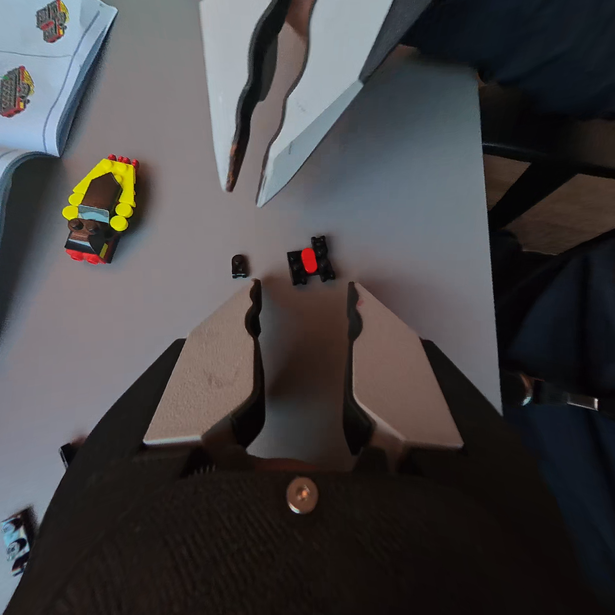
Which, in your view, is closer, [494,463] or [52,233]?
[494,463]

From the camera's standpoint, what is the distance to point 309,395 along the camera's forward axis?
146mm

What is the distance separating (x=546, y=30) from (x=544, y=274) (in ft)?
0.57

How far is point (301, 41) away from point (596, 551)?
0.41m

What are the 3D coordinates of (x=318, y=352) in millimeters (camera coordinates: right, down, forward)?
(6, 25, 152)

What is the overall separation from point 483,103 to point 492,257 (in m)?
0.16

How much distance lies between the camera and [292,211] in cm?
17.2

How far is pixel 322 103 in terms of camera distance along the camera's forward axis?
0.10 metres

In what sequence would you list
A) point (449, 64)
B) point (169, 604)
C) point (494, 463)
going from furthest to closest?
point (449, 64)
point (494, 463)
point (169, 604)

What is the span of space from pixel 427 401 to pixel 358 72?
0.12 meters

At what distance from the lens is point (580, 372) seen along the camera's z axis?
181 mm

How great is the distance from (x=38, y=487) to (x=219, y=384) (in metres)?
0.12

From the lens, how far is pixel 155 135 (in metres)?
0.17

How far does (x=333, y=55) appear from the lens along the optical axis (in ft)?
0.33

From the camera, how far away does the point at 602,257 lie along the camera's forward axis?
205 mm

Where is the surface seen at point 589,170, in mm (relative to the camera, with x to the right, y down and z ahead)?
(302, -147, 291)

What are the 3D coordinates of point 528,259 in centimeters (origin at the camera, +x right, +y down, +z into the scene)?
(24.6, -5.3, 30.2)

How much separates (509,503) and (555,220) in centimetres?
154.5

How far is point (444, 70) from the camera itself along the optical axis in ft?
0.73

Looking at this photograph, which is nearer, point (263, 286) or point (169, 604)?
point (169, 604)

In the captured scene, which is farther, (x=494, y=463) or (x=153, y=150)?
(x=153, y=150)

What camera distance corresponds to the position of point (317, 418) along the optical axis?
0.14m

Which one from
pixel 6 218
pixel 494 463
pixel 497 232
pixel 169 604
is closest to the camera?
pixel 169 604
